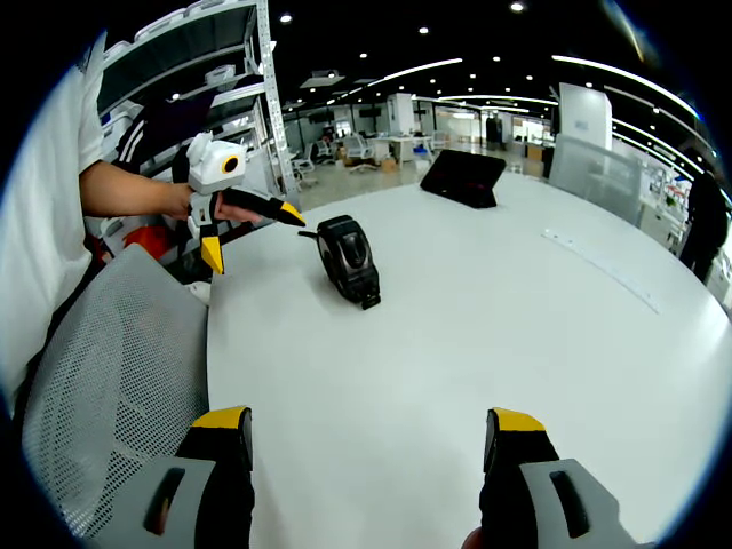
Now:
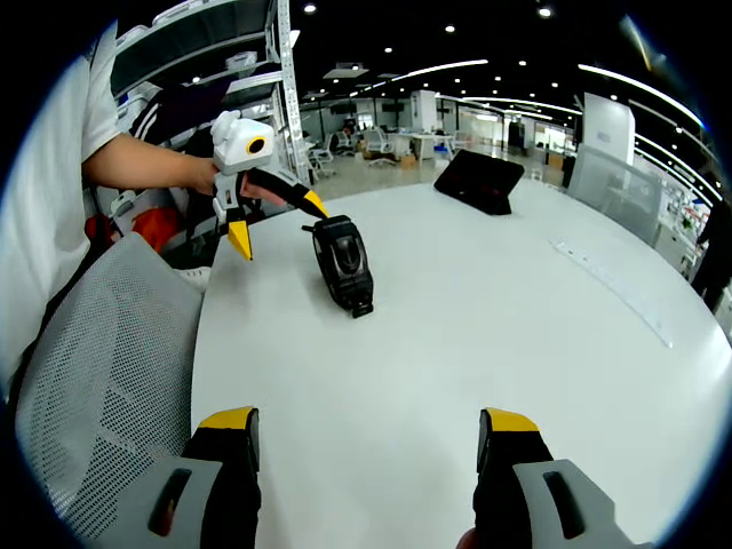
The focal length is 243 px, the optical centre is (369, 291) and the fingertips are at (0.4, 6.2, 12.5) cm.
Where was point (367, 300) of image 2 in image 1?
[374, 292]
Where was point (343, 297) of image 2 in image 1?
[352, 291]
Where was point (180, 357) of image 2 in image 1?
[190, 369]
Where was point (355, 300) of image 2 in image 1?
[363, 292]
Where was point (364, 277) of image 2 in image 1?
[370, 270]
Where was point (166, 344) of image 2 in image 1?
[175, 356]
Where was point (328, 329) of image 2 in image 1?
[336, 325]
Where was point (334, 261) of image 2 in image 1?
[342, 257]
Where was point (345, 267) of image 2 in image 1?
[353, 261]
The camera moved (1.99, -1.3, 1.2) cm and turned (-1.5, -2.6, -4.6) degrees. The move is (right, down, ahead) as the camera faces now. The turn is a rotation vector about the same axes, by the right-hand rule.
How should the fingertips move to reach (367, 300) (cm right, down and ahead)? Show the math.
Match in image 1: (374, 292)
Lens distortion: small
Without the rotation = (374, 292) rotated by (1.5, 2.6, 4.6) degrees = (385, 286)
Parallax in x = 385 - 367 = 18 px
Pixels from centre = 385 - 369 = 16 px
Depth = (focal length × move right - pixels from centre × move ahead) / parallax = (243 × 1.99 - 16 × 1.2) / 18 = (483.57 - 19.2) / 18 = 464.37 / 18 = 25.8 cm
Right of the camera = (x - centre x) × depth / focal length = (367 - 369) × 25.8 / 243 = -0.2 cm
Down from the camera = (y - centre y) × depth / focal length = (300 - 291) × 25.8 / 243 = 1.0 cm
Offset = (right, down, depth) - fingertips = (-0.2, 1.0, 25.8) - (0.4, 6.2, 12.5) = (-0.6, -5.2, 13.3) cm
Is that point where the fingertips would close? no
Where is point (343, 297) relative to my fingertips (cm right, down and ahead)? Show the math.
Match in image 1: (352, 291)
Lens distortion: small
Without the rotation = (352, 291) rotated by (1.5, 2.6, 4.6) degrees = (363, 284)
Parallax in x = 363 - 343 = 20 px
Pixels from centre = 363 - 369 = -6 px
Depth = (focal length × move right - pixels from centre × move ahead) / parallax = (243 × 1.99 - (-6) × 1.2) / 20 = (483.57 - (-7.2)) / 20 = 490.77 / 20 = 24.5 cm
Right of the camera = (x - centre x) × depth / focal length = (343 - 369) × 24.5 / 243 = -2.6 cm
Down from the camera = (y - centre y) × depth / focal length = (297 - 291) × 24.5 / 243 = 0.6 cm
Offset = (right, down, depth) - fingertips = (-2.6, 0.6, 24.5) - (0.4, 6.2, 12.5) = (-3.0, -5.6, 12.0) cm
Is that point where the fingertips would close? no
